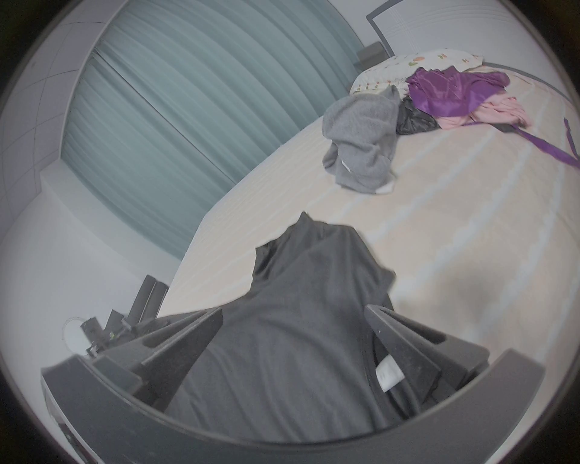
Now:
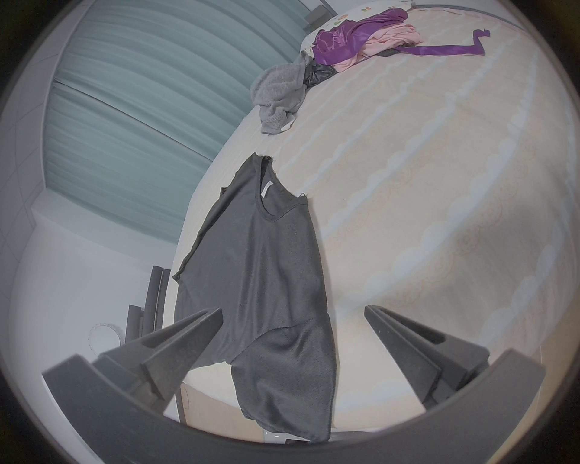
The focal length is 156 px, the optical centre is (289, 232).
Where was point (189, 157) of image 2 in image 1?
[211, 173]
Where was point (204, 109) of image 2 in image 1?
[237, 127]
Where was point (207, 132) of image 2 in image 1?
[235, 152]
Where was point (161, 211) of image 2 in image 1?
[169, 221]
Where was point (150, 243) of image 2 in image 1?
[149, 250]
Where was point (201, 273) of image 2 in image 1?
[213, 367]
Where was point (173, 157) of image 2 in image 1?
[194, 169]
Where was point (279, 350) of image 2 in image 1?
out of view
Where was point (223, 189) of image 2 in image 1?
[259, 249]
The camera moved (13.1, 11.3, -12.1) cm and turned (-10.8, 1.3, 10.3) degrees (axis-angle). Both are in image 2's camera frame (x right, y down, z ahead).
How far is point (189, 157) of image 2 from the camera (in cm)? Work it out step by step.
Match in image 1: (211, 173)
Lens distortion: too large to triangulate
Depth by eye ~ 134.3 cm
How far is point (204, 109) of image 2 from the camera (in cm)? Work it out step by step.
Match in image 1: (237, 127)
Lens distortion: too large to triangulate
Depth by eye ~ 105.4 cm
